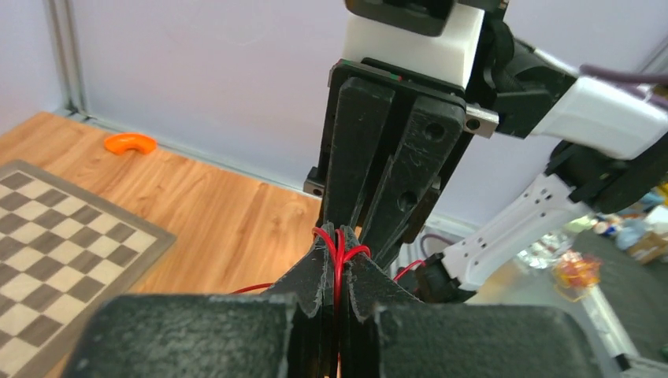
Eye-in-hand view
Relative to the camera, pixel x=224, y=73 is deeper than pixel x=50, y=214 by 18.5 centimeters.
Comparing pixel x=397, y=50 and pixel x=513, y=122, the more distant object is pixel x=513, y=122.
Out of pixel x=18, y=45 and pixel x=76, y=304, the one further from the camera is pixel x=18, y=45.
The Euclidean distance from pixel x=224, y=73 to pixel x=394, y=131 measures 62.1 centimeters.
